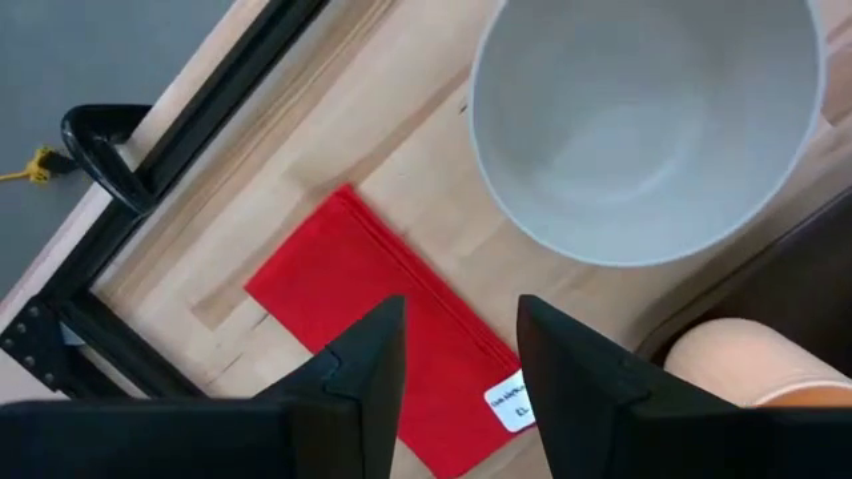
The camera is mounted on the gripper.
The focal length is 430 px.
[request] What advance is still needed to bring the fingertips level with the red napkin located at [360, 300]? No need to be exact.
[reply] 7 in
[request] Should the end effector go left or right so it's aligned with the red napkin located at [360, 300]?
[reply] left
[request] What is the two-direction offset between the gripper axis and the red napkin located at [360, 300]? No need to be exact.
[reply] left: 2 in, down: 4 in
